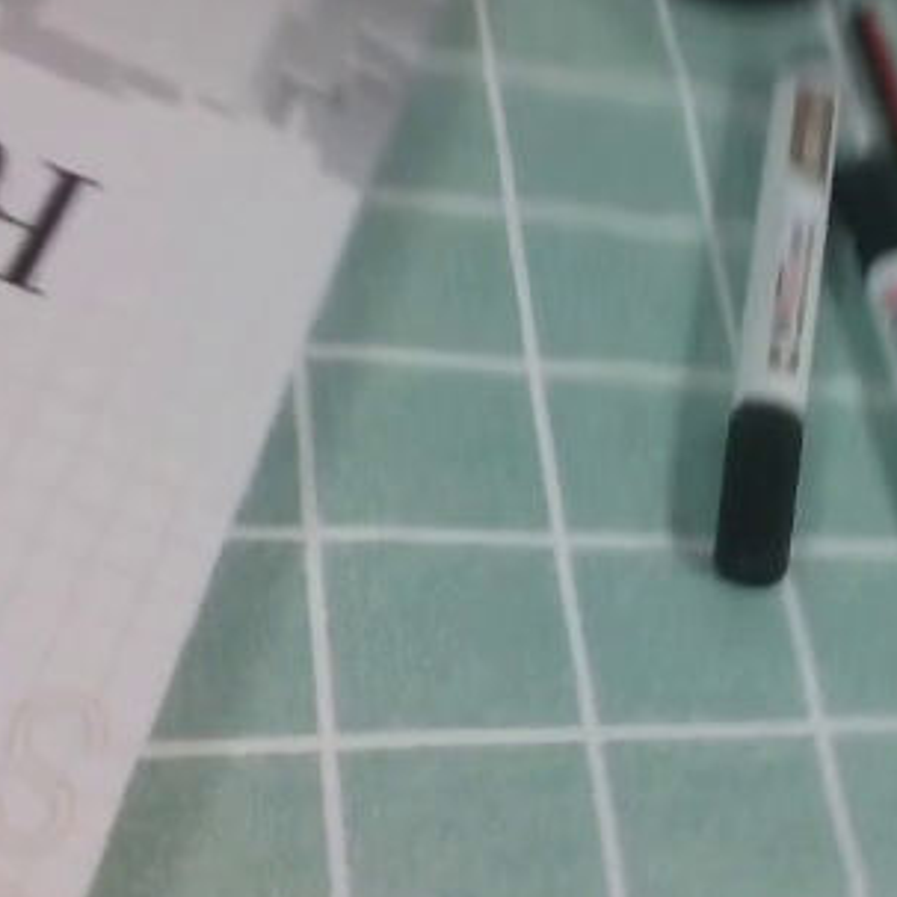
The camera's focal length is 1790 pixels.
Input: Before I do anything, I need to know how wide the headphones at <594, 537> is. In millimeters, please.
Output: This photo doesn't show any headphones.
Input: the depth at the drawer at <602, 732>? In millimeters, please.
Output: No drawer in view, so I can't say.
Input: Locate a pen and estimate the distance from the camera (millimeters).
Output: <771, 312>, 391 mm
